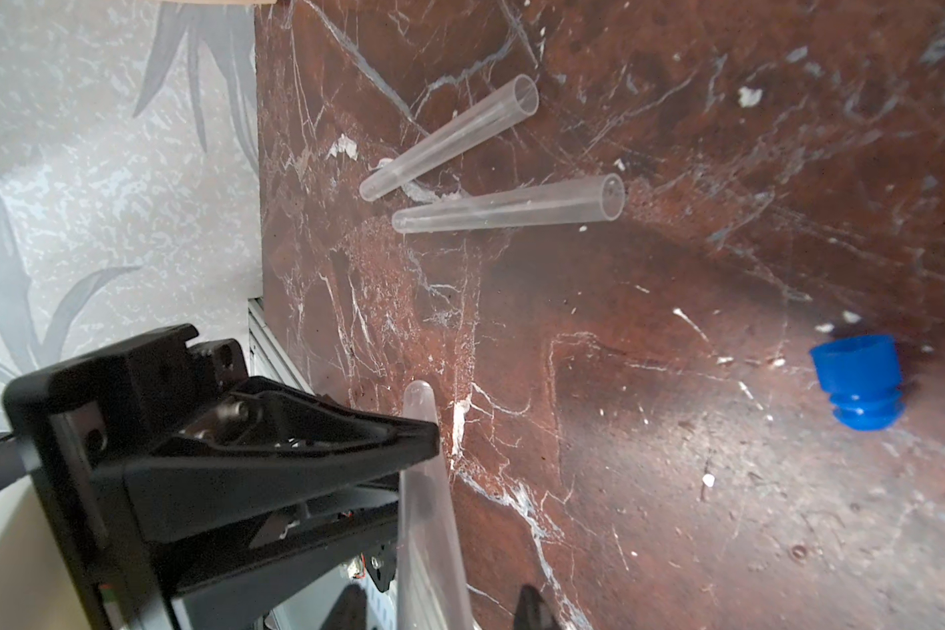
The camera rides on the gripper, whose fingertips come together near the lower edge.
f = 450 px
Figure out whether the blue stopper lies left or right of the hand. Answer: Right
Give the along-axis distance from the fingertip plane to the tube at (510, 105). Report lengths in metres. Answer: Approximately 0.147 m
You're looking through the wrist camera. How would you move to aim straight at the tube at (510, 105) (metres)? Answer: Right: 0.030 m, up: 0.088 m
Moving forward 0.06 m along where it's aimed, does the hand stay short of the blue stopper? Answer: No
